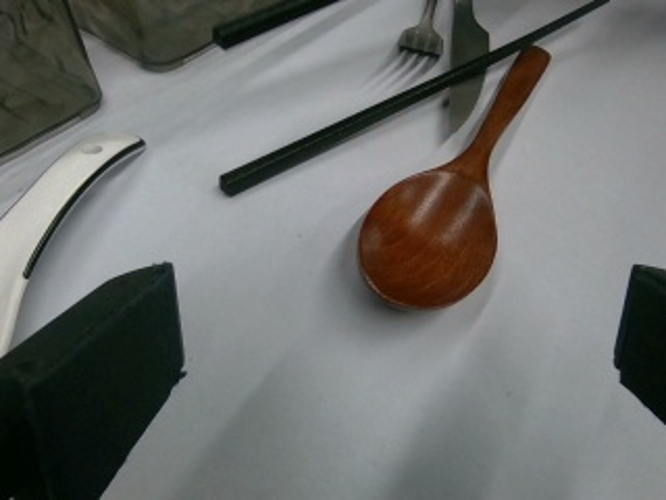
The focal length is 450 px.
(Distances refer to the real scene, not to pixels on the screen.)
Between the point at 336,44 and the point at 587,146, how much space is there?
12.9cm

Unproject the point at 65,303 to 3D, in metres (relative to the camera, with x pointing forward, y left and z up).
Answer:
(0.133, 0.076, -0.015)

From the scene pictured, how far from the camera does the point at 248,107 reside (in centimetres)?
19.1

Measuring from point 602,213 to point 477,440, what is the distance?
109mm

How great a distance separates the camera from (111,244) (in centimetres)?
14.6

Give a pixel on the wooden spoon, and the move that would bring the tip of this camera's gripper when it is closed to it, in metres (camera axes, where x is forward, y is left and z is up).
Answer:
(431, 236), offset (0.026, -0.015, 0.012)

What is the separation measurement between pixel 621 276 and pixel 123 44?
0.221m

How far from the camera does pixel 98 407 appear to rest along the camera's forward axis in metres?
0.064

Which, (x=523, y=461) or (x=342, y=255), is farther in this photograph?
(x=342, y=255)

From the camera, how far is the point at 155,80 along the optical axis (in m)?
0.196

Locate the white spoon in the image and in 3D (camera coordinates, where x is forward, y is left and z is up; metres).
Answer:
[15, 255], at (0.127, 0.086, -0.001)

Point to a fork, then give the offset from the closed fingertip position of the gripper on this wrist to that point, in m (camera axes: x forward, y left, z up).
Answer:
(423,38), offset (0.117, -0.031, 0.117)

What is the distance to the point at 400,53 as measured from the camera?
224mm

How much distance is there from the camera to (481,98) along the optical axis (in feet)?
0.677

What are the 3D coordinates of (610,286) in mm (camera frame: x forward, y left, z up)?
(152, -97, -13)

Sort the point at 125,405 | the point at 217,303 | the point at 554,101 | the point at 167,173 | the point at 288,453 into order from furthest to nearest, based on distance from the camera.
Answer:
the point at 554,101, the point at 167,173, the point at 217,303, the point at 288,453, the point at 125,405

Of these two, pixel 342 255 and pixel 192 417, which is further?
pixel 342 255

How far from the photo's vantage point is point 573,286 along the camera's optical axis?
0.495 ft

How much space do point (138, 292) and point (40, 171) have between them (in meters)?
0.118

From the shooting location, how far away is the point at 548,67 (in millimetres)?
231
